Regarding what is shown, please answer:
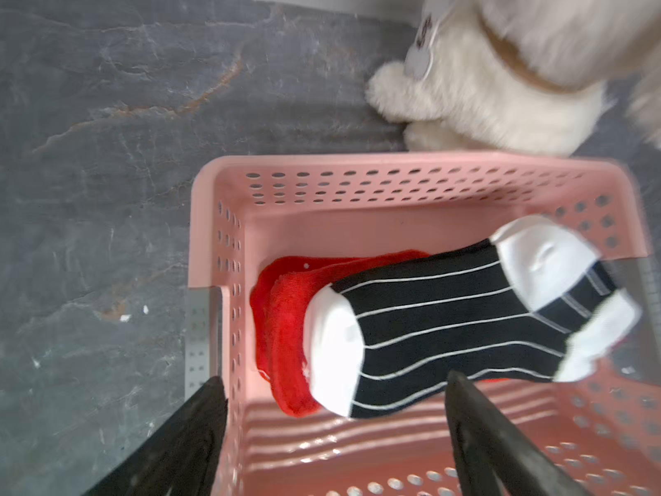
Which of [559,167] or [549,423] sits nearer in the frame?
[559,167]

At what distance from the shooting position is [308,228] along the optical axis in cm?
23.4

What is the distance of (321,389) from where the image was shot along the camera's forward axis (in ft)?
0.53

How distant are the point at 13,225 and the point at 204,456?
24.1 cm

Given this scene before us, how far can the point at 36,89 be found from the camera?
221mm

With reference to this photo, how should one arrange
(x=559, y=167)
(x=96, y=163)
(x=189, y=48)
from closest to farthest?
(x=559, y=167), (x=96, y=163), (x=189, y=48)

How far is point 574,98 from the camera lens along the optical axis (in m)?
0.16

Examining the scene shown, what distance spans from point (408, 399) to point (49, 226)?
0.28 m

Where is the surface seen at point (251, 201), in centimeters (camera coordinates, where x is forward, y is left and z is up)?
(20.7, 5.9, 3.3)

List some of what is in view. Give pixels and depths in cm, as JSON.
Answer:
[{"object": "black sock", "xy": [446, 326], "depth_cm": 17.4}]

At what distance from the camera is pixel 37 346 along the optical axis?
0.20 m

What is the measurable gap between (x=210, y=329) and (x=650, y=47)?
214mm

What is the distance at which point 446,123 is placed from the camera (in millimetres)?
213

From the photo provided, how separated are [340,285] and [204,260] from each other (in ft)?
0.25

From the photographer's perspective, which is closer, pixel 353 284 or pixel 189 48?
pixel 353 284

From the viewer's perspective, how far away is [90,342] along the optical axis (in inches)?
8.07

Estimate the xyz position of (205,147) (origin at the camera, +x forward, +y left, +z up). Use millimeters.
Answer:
(234, 105, 80)

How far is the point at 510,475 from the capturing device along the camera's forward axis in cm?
6.3
